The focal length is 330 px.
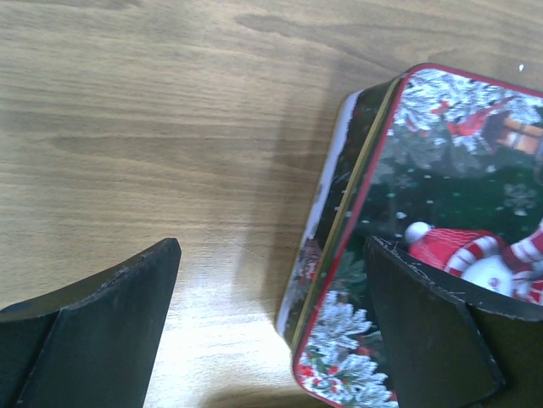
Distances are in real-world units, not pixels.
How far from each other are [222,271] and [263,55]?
127 mm

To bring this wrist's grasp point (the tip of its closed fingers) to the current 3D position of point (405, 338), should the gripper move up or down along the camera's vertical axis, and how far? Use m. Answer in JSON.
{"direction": "down", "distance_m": 0.024}

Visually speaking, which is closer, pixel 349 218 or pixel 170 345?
pixel 349 218

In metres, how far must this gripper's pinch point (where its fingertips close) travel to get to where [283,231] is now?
0.058

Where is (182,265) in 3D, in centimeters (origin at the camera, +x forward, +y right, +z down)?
(19.0, -5.3, 3.4)

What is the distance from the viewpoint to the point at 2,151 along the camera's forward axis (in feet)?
0.509

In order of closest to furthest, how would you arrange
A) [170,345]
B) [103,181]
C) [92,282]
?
[92,282] → [103,181] → [170,345]

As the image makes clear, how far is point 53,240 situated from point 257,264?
110mm

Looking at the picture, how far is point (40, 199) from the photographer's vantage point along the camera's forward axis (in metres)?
0.163

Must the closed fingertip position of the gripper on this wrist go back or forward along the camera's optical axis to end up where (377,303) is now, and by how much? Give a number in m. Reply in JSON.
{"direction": "back", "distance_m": 0.020}

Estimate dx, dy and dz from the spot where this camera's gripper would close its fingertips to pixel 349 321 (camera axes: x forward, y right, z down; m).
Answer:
(0.009, 0.038, 0.037)

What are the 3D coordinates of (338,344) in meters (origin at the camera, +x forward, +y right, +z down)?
(0.161, 0.031, 0.067)

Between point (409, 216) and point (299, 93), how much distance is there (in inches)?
3.86

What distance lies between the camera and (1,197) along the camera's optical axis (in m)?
0.158

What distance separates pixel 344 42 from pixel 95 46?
139mm

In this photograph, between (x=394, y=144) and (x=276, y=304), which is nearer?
(x=394, y=144)

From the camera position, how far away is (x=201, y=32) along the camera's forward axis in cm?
17.5

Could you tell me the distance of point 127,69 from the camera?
16.7 centimetres

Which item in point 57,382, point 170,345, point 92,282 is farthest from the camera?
point 170,345

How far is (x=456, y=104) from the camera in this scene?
13.9cm

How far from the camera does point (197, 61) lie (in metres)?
0.176

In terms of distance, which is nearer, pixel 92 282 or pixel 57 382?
pixel 57 382

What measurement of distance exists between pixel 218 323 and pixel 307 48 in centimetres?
17.3

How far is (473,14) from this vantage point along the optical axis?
23.3 cm

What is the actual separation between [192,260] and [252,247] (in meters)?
0.036

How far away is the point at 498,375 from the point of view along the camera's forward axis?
63 mm

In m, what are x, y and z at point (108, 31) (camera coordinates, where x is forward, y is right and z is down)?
(0.161, -0.082, -0.086)
